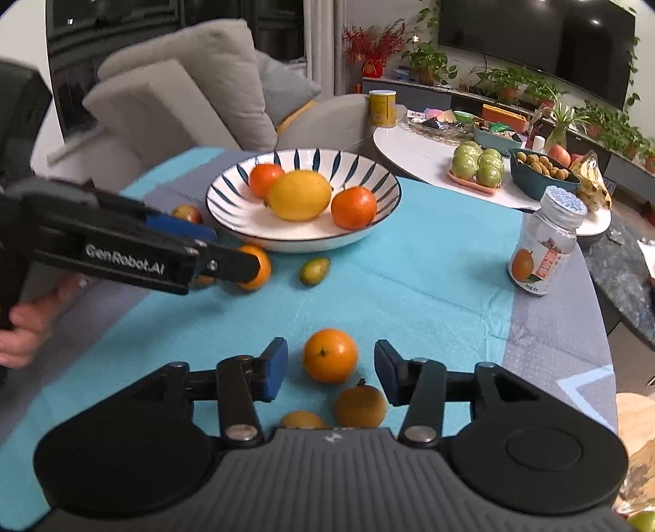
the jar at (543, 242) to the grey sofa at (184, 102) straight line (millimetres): 600
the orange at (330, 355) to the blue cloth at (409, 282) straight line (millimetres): 122
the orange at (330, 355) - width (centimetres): 2.6
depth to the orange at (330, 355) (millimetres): 133
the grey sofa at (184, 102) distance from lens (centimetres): 46.7
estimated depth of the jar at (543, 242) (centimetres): 19.5
